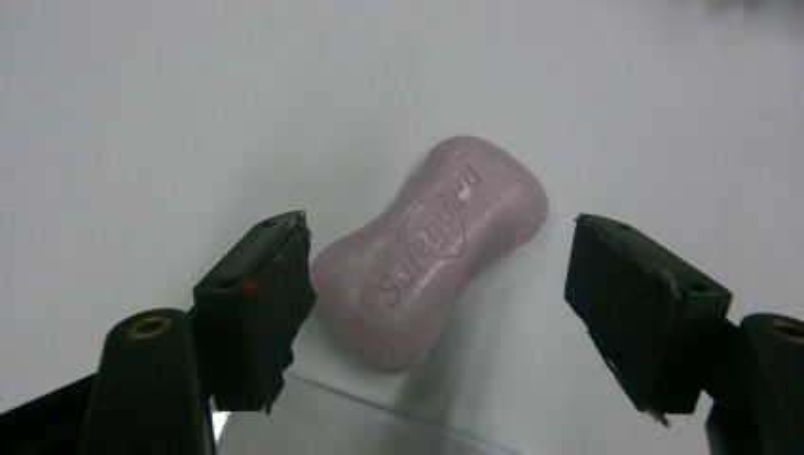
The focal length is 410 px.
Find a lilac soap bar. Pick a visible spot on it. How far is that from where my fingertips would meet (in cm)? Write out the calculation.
Where the fingertips would meet: at (437, 255), depth: about 11.4 cm
Lilac soap bar: at (391, 273), depth: about 13.5 cm
Ahead = object depth - fingertip depth = 13.5 - 11.4 = 2.1 cm
Right of the fingertips: about -1.3 cm
Down from the fingertips: about 0.8 cm
Total distance = sqrt(ahead^2 + right^2 + down^2) = sqrt(2.1^2 + (-1.3)^2 + 0.8^2) = 2.6 cm
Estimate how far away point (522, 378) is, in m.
0.150
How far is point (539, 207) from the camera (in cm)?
15.3
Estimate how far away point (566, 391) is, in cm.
14.8
